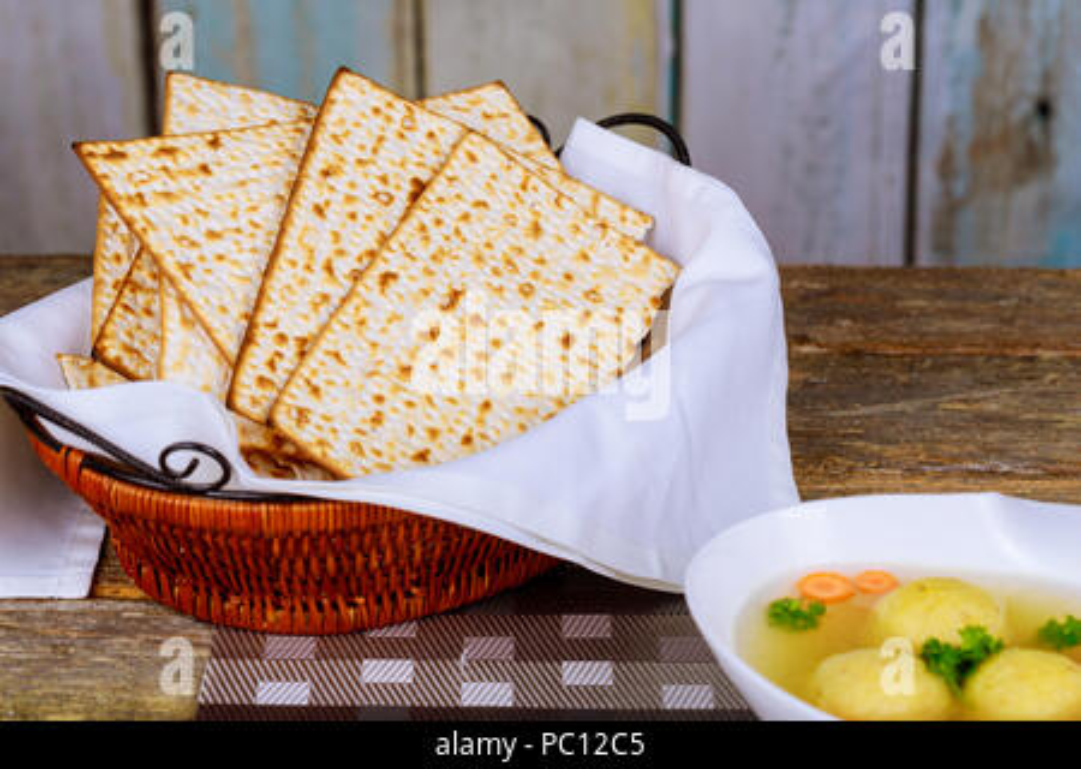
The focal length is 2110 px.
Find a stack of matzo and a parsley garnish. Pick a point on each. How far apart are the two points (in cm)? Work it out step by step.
Stack of matzo: at (356, 272), depth ~ 129.5 cm
Parsley garnish: at (962, 654), depth ~ 98.6 cm
Difference across the image ~ 36.7 cm
Depth difference = 129.5 - 98.6 = 30.9 cm
Total distance = sqrt(difference across the image**2 + depth difference**2) = sqrt(36.7**2 + 30.9**2) = 48.0 cm
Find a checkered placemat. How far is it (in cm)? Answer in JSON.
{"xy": [488, 662], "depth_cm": 113.1}
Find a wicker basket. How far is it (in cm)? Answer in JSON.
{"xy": [289, 556], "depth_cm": 111.4}
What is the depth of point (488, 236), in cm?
131.4
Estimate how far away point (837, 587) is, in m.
1.064
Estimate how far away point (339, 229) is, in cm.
130.0
